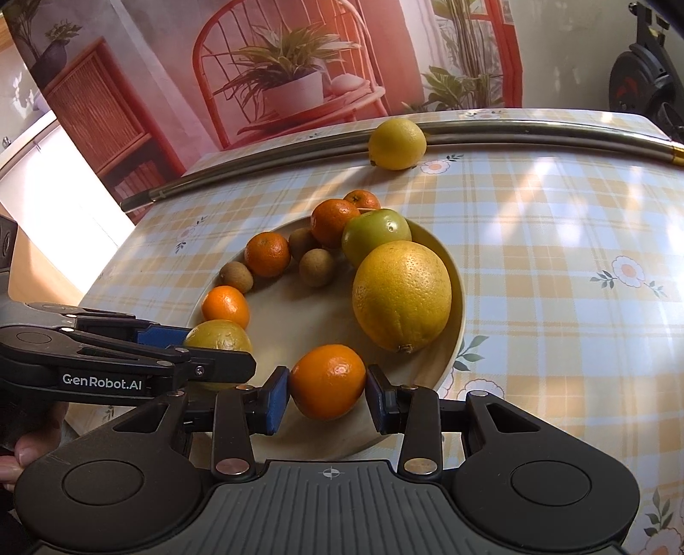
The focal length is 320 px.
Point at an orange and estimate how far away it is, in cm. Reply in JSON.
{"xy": [328, 380], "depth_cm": 12.5}
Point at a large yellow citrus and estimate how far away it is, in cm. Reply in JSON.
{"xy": [402, 295], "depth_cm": 15.0}
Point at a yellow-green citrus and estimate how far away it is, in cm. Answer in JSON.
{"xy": [217, 337], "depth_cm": 18.3}
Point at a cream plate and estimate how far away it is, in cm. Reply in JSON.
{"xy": [299, 316], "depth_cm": 22.4}
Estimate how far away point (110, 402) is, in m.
0.101
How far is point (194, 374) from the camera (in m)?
0.148
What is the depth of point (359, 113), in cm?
69.0
